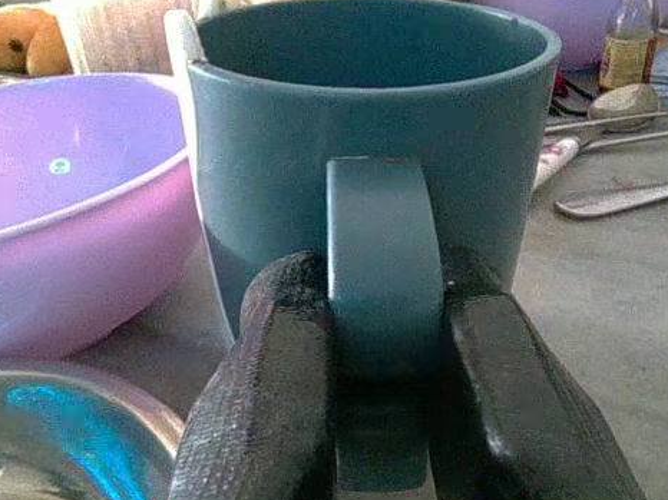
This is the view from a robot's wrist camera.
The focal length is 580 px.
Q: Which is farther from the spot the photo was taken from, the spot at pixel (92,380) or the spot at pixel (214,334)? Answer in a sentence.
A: Given the spot at pixel (92,380) and the spot at pixel (214,334), the farther one from the lens is the spot at pixel (214,334).
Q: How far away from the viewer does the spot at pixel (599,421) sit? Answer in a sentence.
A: The distance from the camera to the spot at pixel (599,421) is 61 mm.
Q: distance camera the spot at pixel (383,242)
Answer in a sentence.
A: From the look of it, the spot at pixel (383,242) is 74 mm from the camera.
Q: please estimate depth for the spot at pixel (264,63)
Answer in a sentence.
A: Measured from the camera, the spot at pixel (264,63) is 148 mm away.
